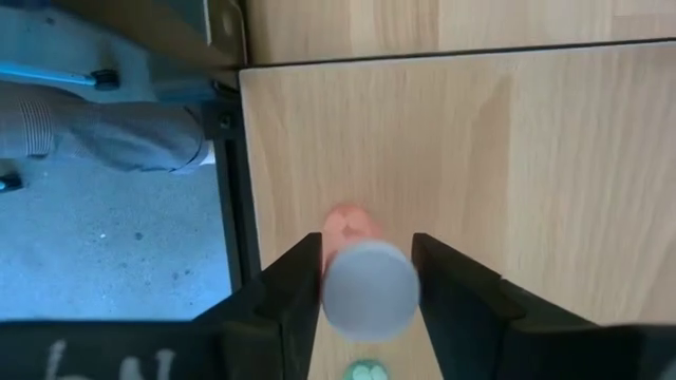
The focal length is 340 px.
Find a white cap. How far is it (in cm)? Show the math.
Pixel: (372, 284)
Edge pixels: (371, 240), (371, 341)
Apparent size = 341 - 240 = 101 px
Actual size: about 2.7 cm
Depth = focal length * actual size / apparent size = 340 * 2.7 / 101 = 9.1 cm
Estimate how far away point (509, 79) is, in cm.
13.9
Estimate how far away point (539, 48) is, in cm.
17.7
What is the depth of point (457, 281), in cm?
7.3
